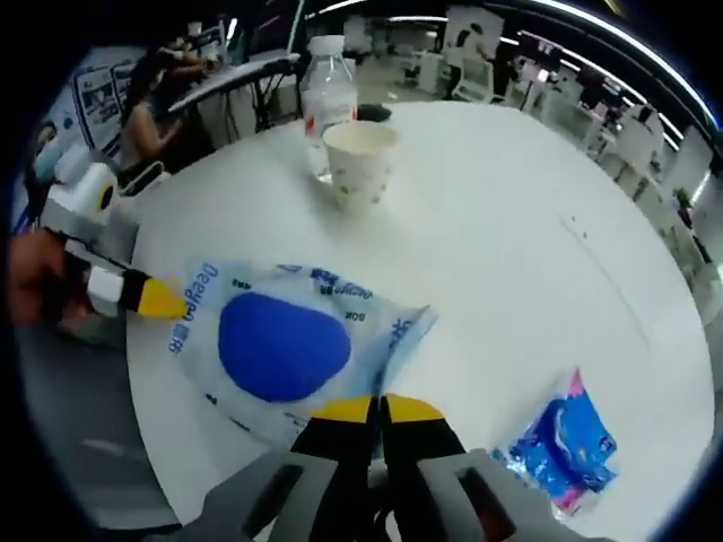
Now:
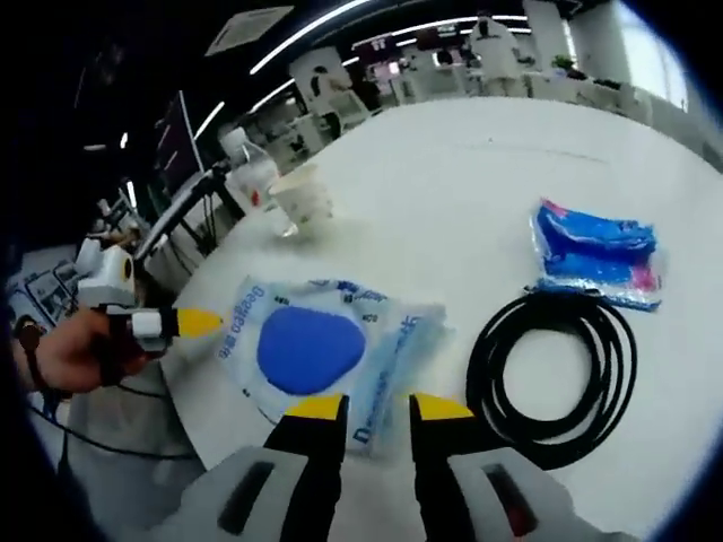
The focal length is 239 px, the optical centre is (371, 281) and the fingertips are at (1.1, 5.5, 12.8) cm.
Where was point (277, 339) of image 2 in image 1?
[241, 332]
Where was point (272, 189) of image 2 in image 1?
[329, 134]
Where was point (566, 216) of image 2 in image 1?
[577, 395]
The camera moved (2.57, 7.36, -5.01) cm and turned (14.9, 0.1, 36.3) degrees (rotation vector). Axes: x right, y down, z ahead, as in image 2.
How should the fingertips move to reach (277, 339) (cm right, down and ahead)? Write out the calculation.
In image 1: (241, 332)
Lens distortion: too large to triangulate
Depth ≈ 19.6 cm
Right of the camera ≈ -8.4 cm
Down from the camera ≈ 5.1 cm
Offset = (right, down, depth) - fingertips = (-8.4, 5.1, 19.6) - (1.1, 5.5, 12.8) = (-9.5, -0.4, 6.8) cm
Between the fingers? no
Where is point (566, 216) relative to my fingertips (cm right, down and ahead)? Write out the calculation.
In image 1: (577, 395)
Lens distortion: too large to triangulate
Depth ≈ 17.6 cm
Right of the camera ≈ 19.7 cm
Down from the camera ≈ -6.7 cm
Offset = (right, down, depth) - fingertips = (19.7, -6.7, 17.6) - (1.1, 5.5, 12.8) = (18.6, -12.2, 4.8) cm
Between the fingers? no
